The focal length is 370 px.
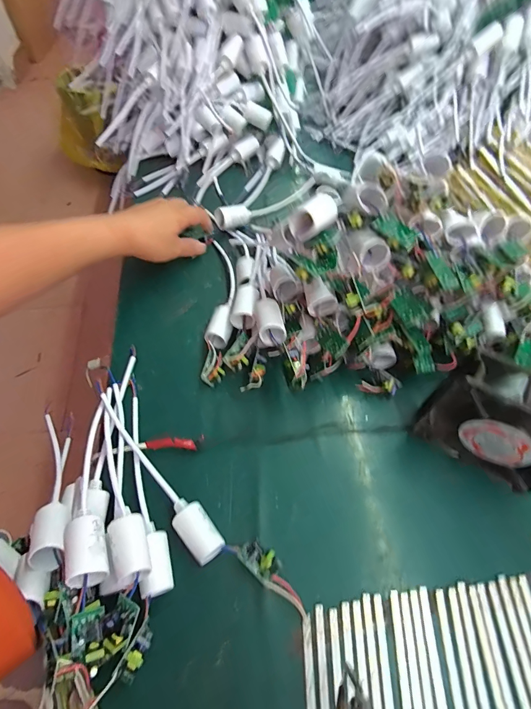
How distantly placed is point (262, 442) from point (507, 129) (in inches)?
25.63

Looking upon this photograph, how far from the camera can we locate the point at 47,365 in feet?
4.45

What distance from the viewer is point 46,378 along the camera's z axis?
1.34m

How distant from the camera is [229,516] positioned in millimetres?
342

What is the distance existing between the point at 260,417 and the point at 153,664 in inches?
8.58

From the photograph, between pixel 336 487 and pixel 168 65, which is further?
pixel 168 65

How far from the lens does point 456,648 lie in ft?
0.99

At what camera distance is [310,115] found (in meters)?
0.75

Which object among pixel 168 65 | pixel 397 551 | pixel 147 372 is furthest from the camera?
pixel 168 65

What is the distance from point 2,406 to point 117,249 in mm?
1152

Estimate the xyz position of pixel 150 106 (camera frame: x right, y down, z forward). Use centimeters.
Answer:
(-19.0, -40.7, 61.0)

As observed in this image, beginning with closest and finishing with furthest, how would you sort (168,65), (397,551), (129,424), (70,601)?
(70,601)
(397,551)
(129,424)
(168,65)

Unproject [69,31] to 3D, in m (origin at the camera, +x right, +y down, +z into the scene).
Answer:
(-0.359, -0.591, 0.682)

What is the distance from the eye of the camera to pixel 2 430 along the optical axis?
123.8cm

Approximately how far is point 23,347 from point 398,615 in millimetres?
1461

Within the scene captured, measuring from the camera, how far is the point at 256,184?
0.61 metres

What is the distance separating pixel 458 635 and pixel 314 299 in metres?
0.31

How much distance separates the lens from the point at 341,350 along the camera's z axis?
1.186 ft

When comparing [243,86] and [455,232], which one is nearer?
[455,232]

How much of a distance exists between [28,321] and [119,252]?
1186 mm

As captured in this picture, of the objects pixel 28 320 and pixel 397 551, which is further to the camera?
pixel 28 320

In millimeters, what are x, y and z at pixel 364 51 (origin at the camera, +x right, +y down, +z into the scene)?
(177, -542, 665)

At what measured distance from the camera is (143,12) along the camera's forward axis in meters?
0.54
